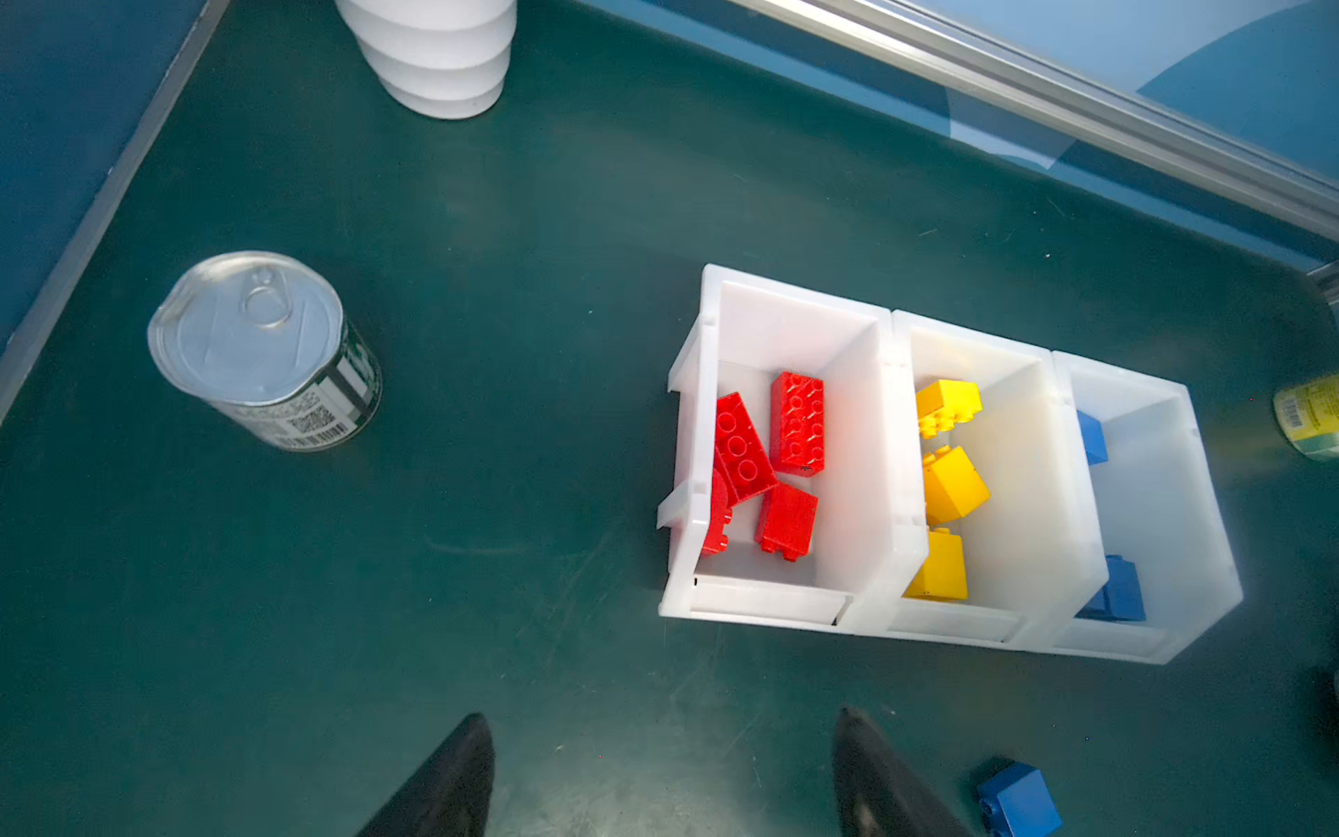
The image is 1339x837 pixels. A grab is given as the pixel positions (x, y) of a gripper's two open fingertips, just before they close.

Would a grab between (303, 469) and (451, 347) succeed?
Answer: No

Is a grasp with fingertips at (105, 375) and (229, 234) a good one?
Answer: No

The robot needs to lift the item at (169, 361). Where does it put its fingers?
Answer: [[201, 424], [362, 304]]

